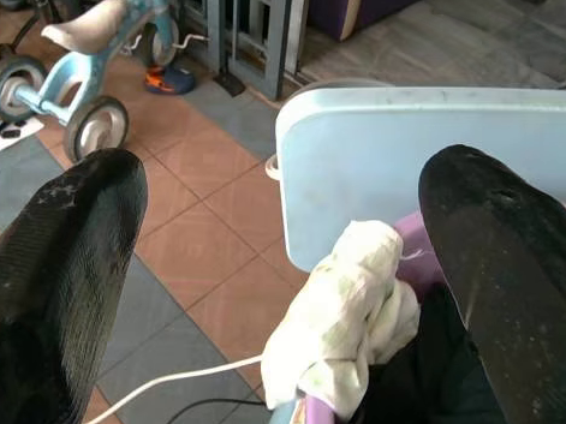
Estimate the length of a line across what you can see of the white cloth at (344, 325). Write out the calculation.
Actual size ≈ 12.1 cm
Edge pixels: (285, 402), (399, 257)
Size in pixels = √((399 − 285)² + (402 − 257)²) = 184 px
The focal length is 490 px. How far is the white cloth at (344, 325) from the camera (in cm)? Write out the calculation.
Distance from the camera = focal length × actual size / size in pixels = 490 × 12.1 / 184 = 32.2 cm
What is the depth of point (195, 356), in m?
0.88
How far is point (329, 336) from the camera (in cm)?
28.1
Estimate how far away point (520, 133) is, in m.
0.38
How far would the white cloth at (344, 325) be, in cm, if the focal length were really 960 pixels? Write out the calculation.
Distance from the camera = focal length × actual size / size in pixels = 960 × 12.1 / 184 = 63.1 cm
